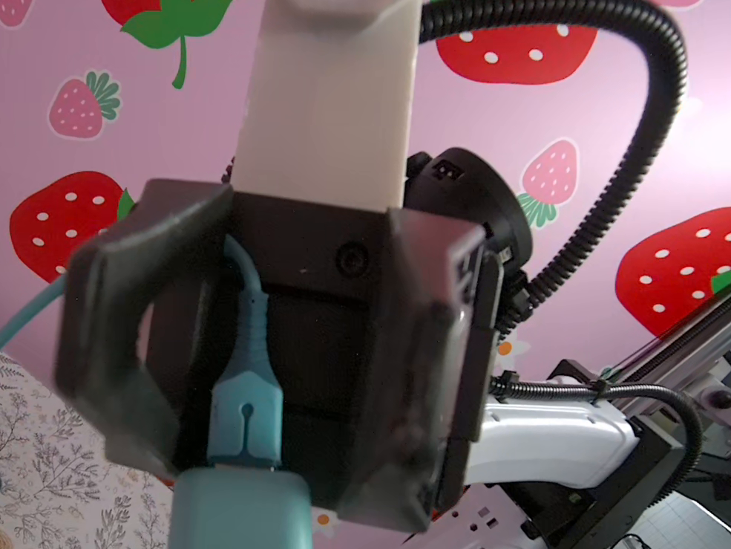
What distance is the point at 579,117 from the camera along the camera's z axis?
26.06 inches

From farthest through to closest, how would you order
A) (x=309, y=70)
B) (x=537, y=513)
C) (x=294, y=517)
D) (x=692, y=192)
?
1. (x=692, y=192)
2. (x=537, y=513)
3. (x=309, y=70)
4. (x=294, y=517)

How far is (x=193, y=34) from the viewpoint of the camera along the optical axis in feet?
1.882

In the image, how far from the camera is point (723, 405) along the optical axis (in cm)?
71.9

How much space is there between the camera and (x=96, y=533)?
1.477 feet

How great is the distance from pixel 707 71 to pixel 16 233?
811mm

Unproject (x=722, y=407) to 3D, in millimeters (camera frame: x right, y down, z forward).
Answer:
(418, 160, 720)

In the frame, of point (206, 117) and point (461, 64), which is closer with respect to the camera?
point (206, 117)

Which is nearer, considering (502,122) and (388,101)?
(388,101)

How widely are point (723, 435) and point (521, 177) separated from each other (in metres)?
0.361

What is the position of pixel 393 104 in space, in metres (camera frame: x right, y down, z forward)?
(0.005, -0.037, 0.130)

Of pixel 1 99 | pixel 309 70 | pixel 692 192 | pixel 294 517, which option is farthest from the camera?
pixel 692 192

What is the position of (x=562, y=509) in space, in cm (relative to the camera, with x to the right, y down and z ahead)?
(14.4, 16.9, 40.7)

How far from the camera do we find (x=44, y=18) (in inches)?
21.26

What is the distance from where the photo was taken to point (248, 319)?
0.109 meters

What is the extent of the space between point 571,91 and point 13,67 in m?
0.636

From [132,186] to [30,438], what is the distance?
1.010 ft

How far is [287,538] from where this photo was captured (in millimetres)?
78

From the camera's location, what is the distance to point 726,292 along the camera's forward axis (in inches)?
28.90

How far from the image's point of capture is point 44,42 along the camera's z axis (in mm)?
543

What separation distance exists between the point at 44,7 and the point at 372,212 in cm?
61.6

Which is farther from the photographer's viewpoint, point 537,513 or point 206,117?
point 206,117

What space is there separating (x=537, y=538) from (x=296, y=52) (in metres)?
0.394
